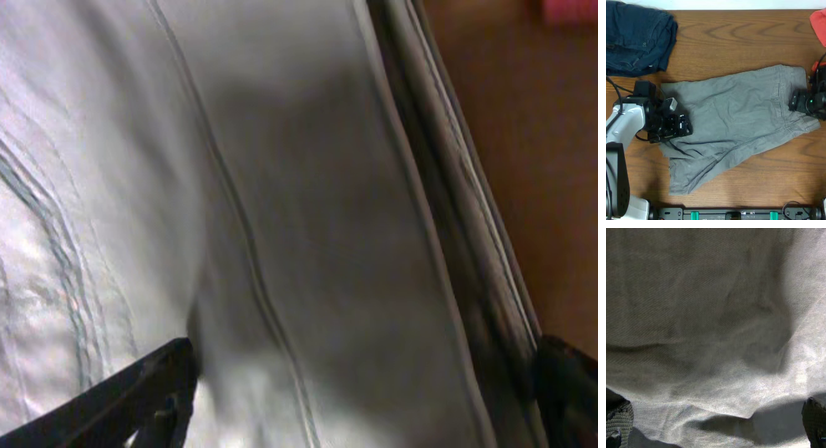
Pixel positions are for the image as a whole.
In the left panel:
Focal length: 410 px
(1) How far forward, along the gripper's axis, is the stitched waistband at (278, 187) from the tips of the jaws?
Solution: ~1.8cm
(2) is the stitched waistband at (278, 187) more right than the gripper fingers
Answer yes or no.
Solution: No
